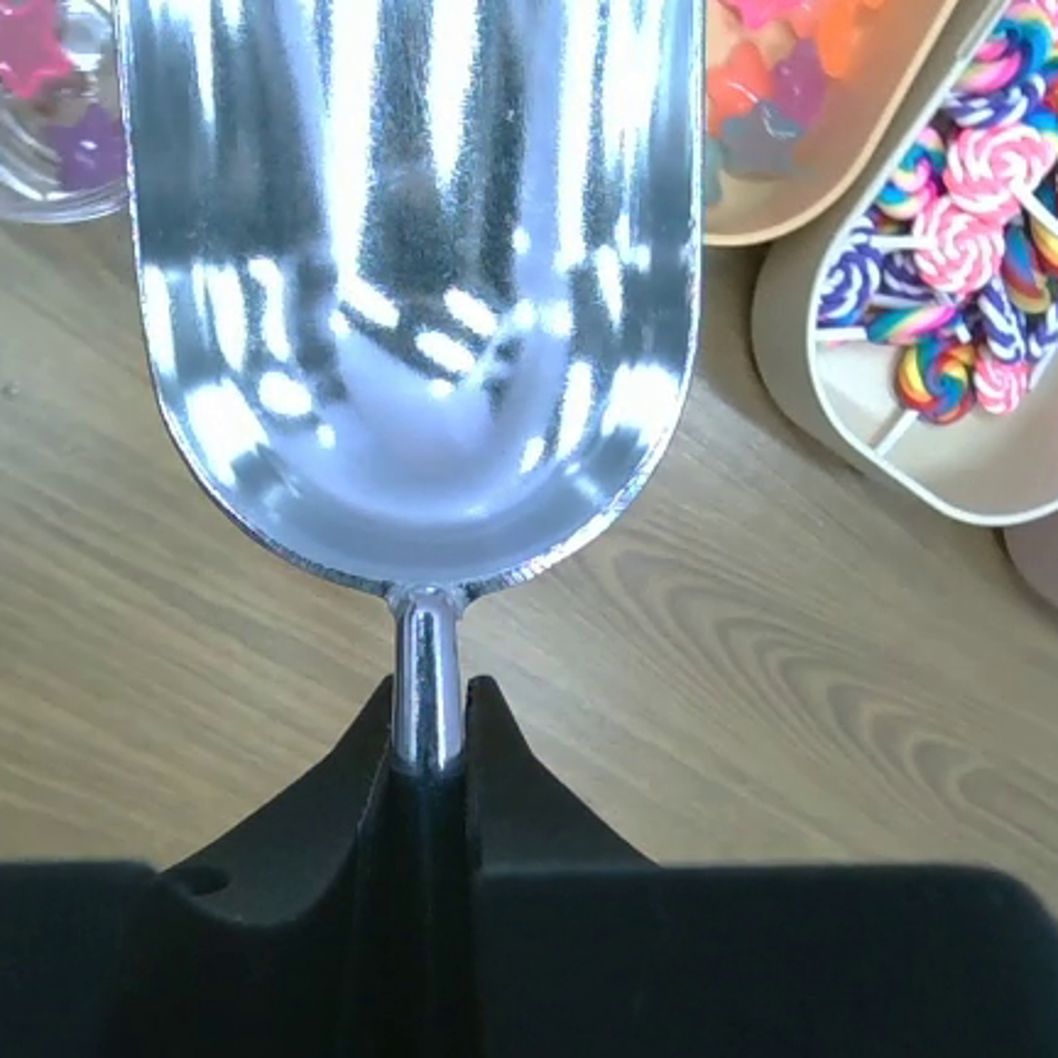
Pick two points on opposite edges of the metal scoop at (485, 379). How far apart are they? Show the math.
Physical span ≈ 5.8 cm
Edge pixels: (155, 379), (689, 379)
Apparent span = 689 − 155 = 534 px
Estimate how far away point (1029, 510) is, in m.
0.252
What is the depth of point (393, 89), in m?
0.090
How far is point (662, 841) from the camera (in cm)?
31.9
